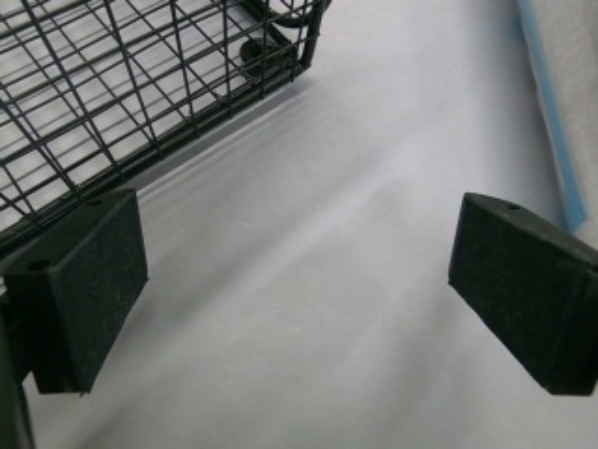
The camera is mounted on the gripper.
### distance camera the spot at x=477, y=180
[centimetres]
I'd estimate 13.9 centimetres.

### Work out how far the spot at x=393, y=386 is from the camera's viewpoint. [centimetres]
I'd say 10.9 centimetres.

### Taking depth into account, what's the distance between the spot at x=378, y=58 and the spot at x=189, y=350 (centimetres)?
Estimated: 12.1 centimetres.

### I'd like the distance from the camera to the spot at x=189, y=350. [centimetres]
Somewhere near 10.5 centimetres.

